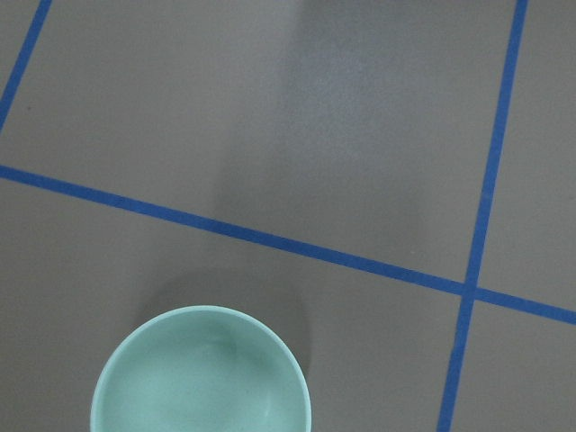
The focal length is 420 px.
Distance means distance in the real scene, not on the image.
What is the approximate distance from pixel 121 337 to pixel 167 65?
8.70 inches

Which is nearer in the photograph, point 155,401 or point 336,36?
point 155,401

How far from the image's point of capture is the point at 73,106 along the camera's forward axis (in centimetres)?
33.8

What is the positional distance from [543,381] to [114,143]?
384 millimetres

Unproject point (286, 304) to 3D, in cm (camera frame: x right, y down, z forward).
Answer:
(-0.1, 7.0, 32.2)

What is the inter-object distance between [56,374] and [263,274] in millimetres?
171

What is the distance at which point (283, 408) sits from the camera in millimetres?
289

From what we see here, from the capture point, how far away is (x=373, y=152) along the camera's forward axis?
339 mm

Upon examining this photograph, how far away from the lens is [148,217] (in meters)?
0.328

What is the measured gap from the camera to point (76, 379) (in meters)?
0.310

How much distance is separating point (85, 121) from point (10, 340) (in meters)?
0.179

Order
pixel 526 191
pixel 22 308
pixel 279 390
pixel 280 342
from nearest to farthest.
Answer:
pixel 280 342, pixel 279 390, pixel 22 308, pixel 526 191

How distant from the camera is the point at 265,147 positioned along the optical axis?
1.107ft

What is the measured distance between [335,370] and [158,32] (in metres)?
0.309

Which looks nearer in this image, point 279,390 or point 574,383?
point 279,390

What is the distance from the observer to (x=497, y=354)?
0.320m

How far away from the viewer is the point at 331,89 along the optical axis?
34.5 cm

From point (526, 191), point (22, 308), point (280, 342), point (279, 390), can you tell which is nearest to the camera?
point (280, 342)

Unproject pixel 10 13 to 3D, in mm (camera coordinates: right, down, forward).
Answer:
(-234, -170, 347)

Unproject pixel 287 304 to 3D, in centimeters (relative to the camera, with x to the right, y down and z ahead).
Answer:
(-0.1, 7.0, 32.2)

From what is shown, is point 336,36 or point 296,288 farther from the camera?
point 336,36

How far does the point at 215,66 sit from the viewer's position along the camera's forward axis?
1.134ft

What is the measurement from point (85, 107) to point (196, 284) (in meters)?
0.171
